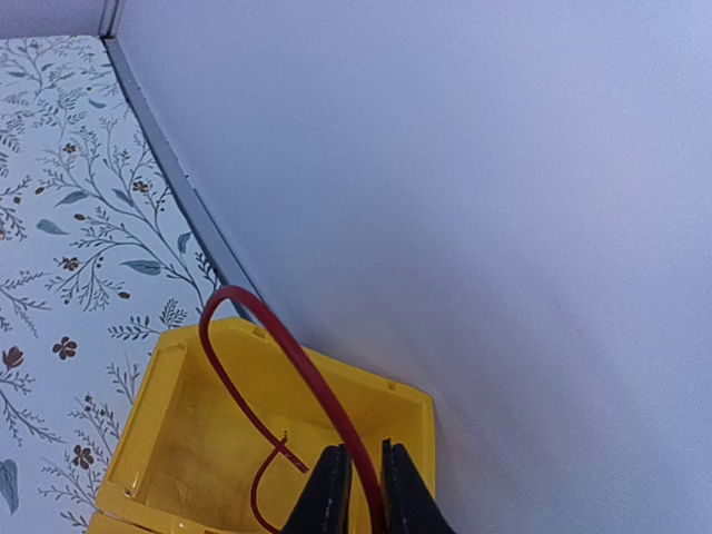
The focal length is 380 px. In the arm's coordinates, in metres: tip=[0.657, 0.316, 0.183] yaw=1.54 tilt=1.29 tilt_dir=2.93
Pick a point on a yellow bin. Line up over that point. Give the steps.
Yellow bin: at (189, 456)
Where the gripper would land: (224, 512)
Gap right in the image ≈ -0.028 m
Gap up in the image ≈ 0.032 m
Image right, in the arm's axes = (cos(yaw), sin(yaw)) = (cos(1.54), sin(1.54)) = (0.031, 1.000)
Image up, in the arm's axes = (-sin(yaw), cos(yaw)) = (-1.000, 0.031)
Move = gap right · image right + gap up · image up = -0.028 · (0.031, 1.000) + 0.032 · (-1.000, 0.031) = (-0.033, -0.027) m
New position = tip + move = (0.657, 0.316) + (-0.033, -0.027) = (0.624, 0.289) m
Length of the move = √((-0.033)² + (-0.027)²) = 0.043 m
Lined up before moving (within 0.02 m)? 0.043 ≥ 0.02, so no
